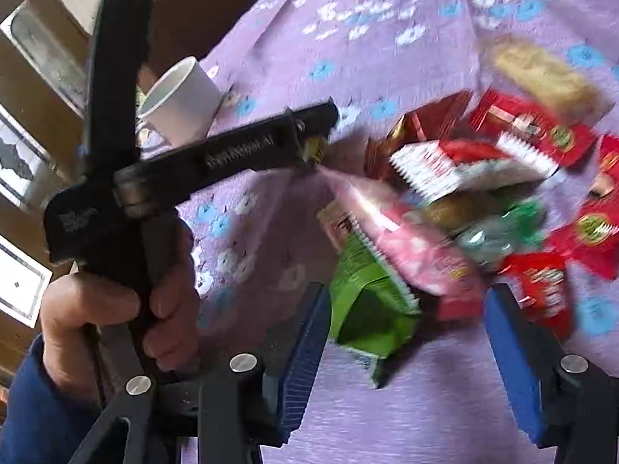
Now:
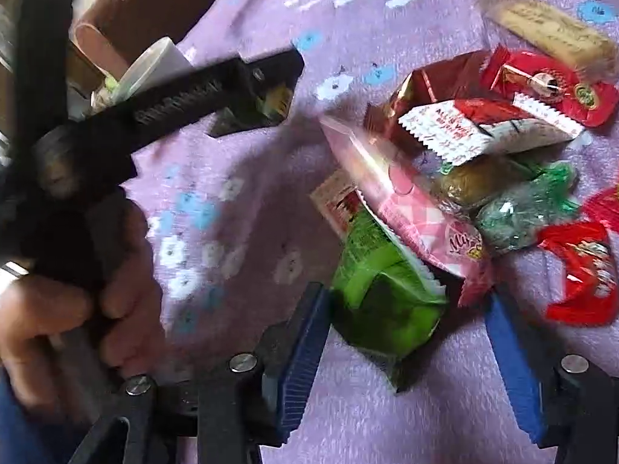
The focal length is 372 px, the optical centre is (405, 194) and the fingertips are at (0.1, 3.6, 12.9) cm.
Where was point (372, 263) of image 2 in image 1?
[360, 278]
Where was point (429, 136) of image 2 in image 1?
[414, 173]
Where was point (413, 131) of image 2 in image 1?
[401, 168]
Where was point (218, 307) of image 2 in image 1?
[227, 307]
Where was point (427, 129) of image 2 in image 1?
[414, 167]
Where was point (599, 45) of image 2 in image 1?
[578, 91]
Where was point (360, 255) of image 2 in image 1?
[351, 270]
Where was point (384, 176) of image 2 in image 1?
[377, 215]
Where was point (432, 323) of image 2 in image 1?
[409, 331]
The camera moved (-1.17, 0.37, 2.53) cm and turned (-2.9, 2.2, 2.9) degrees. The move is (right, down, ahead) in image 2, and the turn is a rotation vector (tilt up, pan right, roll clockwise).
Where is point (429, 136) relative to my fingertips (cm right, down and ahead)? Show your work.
Match in image 1: (414, 173)
Lens distortion: small
Without the rotation = (414, 173) rotated by (2.9, -2.2, -2.9) degrees = (398, 154)
Shift in x = 398 - 429 = -31 px
Pixels from centre = 398 - 405 = -7 px
Depth = (focal length × move right - pixels from centre × move ahead) / shift = (372 × (-1.17) - (-7) × 2.53) / (-31) = (-435.24 - (-17.71)) / (-31) = -417.53 / (-31) = 13.5 cm
Right of the camera = (x - centre x) × depth / focal length = (429 - 405) × 13.5 / 372 = 0.9 cm
Down from the camera = (y - centre y) × depth / focal length = (136 - 194) × 13.5 / 372 = -2.1 cm
Offset = (right, down, depth) - fingertips = (0.9, -2.1, 13.5) - (0.1, 3.6, 12.9) = (0.8, -5.7, 0.6) cm
Between the fingers? no
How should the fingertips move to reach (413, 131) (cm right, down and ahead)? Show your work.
Match in image 1: (401, 168)
Lens distortion: small
Without the rotation = (401, 168) rotated by (2.9, -2.2, -2.9) degrees = (385, 150)
Shift in x = 385 - 413 = -28 px
Pixels from centre = 385 - 405 = -20 px
Depth = (focal length × move right - pixels from centre × move ahead) / shift = (372 × (-1.17) - (-20) × 2.53) / (-28) = (-435.24 - (-50.6)) / (-28) = -384.64 / (-28) = 13.7 cm
Right of the camera = (x - centre x) × depth / focal length = (413 - 405) × 13.7 / 372 = 0.3 cm
Down from the camera = (y - centre y) × depth / focal length = (131 - 194) × 13.7 / 372 = -2.3 cm
Offset = (right, down, depth) - fingertips = (0.3, -2.3, 13.7) - (0.1, 3.6, 12.9) = (0.2, -5.9, 0.8) cm
Between the fingers? no
